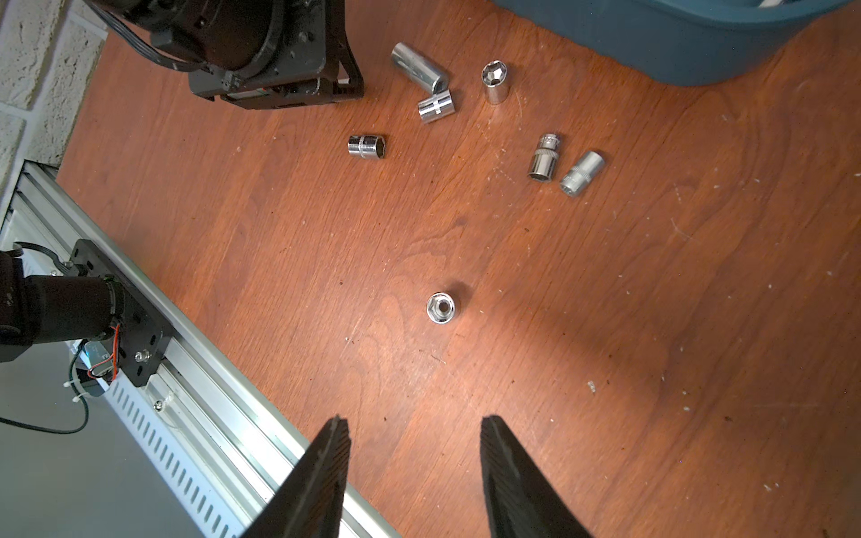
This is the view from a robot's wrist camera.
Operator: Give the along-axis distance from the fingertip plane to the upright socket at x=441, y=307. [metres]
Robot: 0.110 metres
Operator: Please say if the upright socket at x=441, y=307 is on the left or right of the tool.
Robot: right
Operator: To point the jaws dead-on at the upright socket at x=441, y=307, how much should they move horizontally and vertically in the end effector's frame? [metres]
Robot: 0.013 metres to the right, 0.028 metres down
